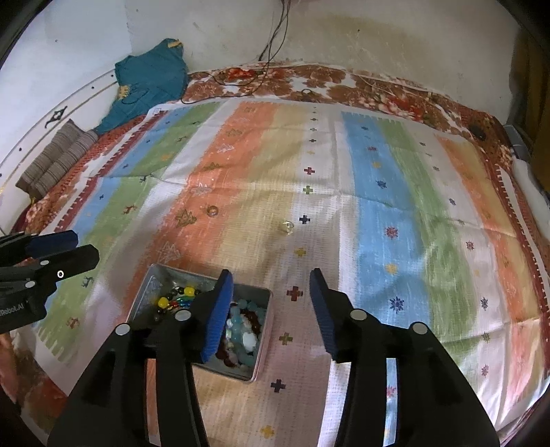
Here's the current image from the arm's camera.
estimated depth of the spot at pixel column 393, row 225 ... 30 cm
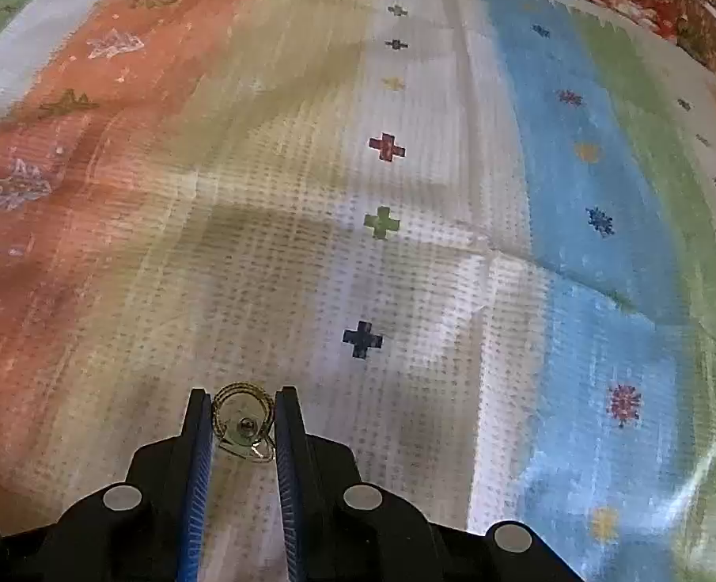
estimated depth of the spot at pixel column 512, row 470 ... 19 cm
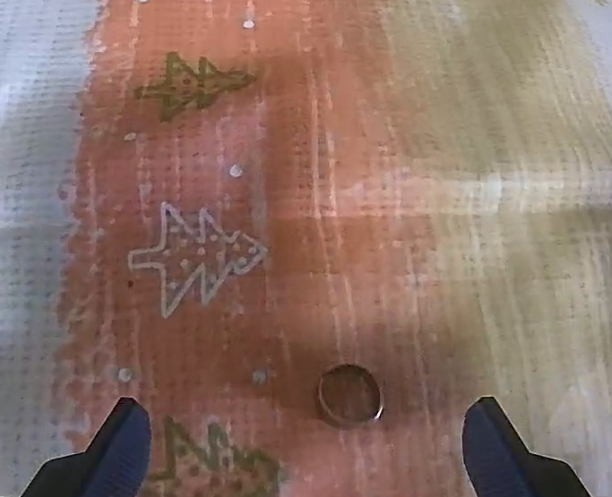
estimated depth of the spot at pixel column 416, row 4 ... 21 cm
